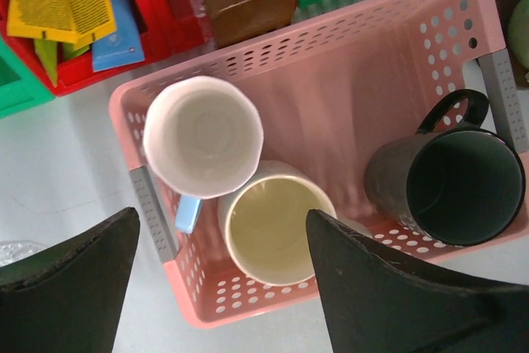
(1) What left-right shift would put the TCP in line with the white mug @ (203, 130)? Roughly is fine. Answer in a sentence.
Solution: The left-right offset of the white mug @ (203, 130) with respect to the end effector is 2 centimetres left.
(2) Does the TCP fall short of the white mug @ (203, 130) after 7 centimetres along its heading? Answer yes or no.
Solution: Yes.
